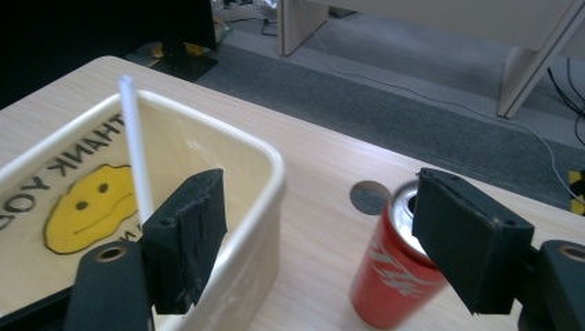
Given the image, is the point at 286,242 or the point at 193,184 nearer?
the point at 193,184

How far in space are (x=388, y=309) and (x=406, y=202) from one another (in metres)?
0.094

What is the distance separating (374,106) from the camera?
1443 mm

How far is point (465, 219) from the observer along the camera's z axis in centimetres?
7.4

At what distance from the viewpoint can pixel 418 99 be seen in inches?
58.48

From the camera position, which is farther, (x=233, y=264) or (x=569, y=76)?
(x=569, y=76)

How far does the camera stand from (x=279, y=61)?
1.686 meters

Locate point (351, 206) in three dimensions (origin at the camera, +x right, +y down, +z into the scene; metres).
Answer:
(0.068, 0.047, 0.344)

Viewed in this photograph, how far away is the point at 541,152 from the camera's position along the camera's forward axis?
1271 mm

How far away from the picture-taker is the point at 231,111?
451 mm

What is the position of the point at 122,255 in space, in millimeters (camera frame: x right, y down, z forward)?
(-35, 18, 61)

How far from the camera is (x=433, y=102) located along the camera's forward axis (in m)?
1.471

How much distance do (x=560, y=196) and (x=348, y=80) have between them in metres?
1.020

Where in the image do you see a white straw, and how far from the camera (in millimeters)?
(137,148), 224 millimeters

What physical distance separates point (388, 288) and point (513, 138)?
1470mm

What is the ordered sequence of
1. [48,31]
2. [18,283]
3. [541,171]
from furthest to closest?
[541,171], [48,31], [18,283]

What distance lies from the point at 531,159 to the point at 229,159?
4.789ft

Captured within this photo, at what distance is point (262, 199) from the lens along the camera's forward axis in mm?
172

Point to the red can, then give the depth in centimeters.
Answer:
(393, 275), 18.0 centimeters
